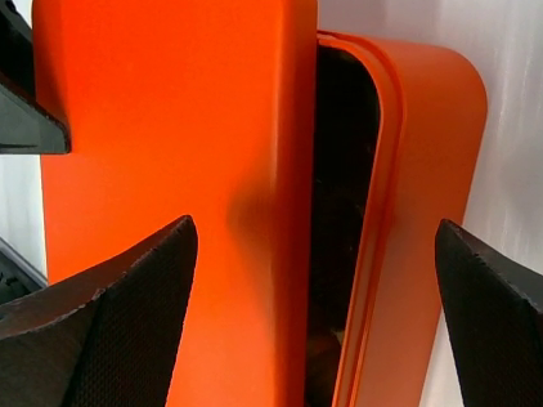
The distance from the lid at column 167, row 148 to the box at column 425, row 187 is 9 cm.
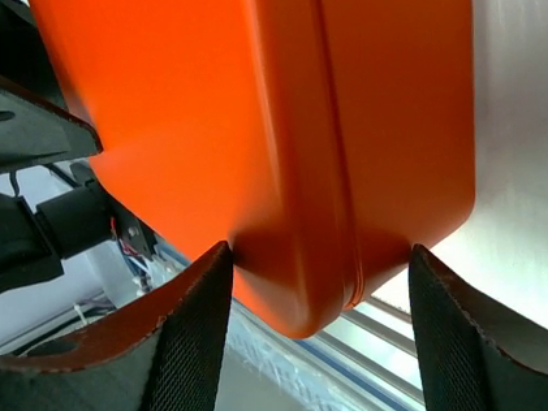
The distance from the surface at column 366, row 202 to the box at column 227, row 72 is 4 cm.
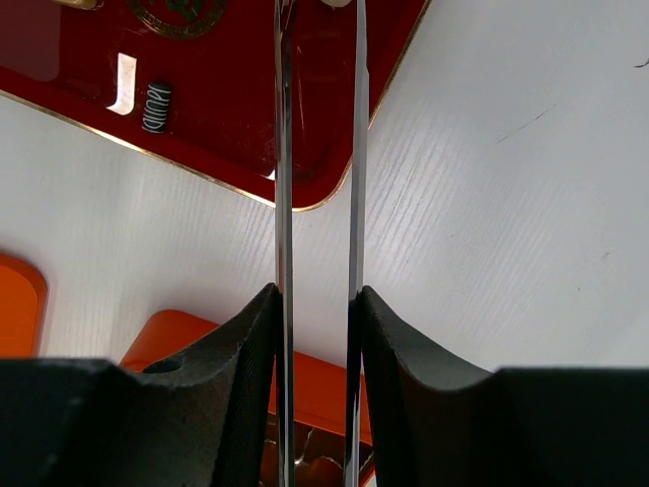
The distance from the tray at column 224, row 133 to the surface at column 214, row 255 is 8 cm.
